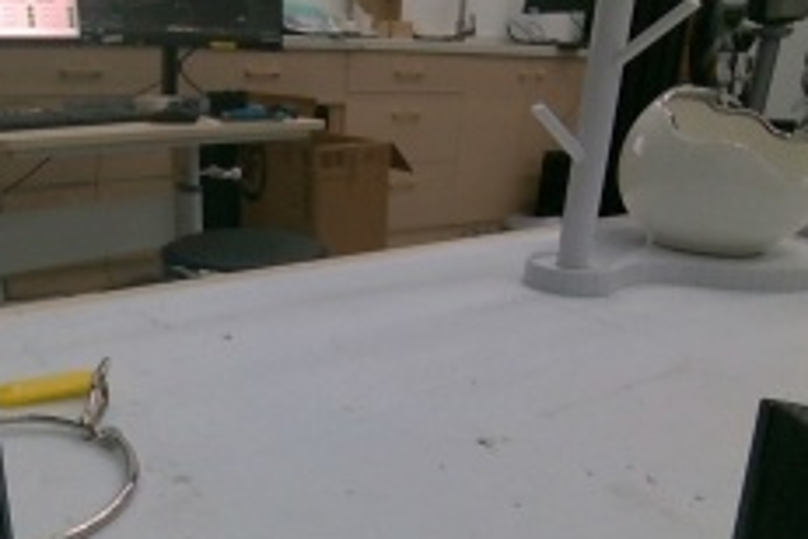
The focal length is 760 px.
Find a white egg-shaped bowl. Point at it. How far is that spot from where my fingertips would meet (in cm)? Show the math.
Where the fingertips would meet: pixel (358, 435), depth: about 11.4 cm
White egg-shaped bowl: pixel (722, 180), depth: about 48.8 cm
Ahead = object depth - fingertip depth = 48.8 - 11.4 = 37.4 cm
Right of the fingertips: about 26.7 cm
Down from the fingertips: about -14.0 cm
Straight-line distance = sqrt(ahead^2 + right^2 + down^2) = sqrt(37.4^2 + 26.7^2 + (-14.0)^2) = 48.0 cm
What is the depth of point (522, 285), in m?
0.495
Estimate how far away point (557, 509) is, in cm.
25.0
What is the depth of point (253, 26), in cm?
197.9
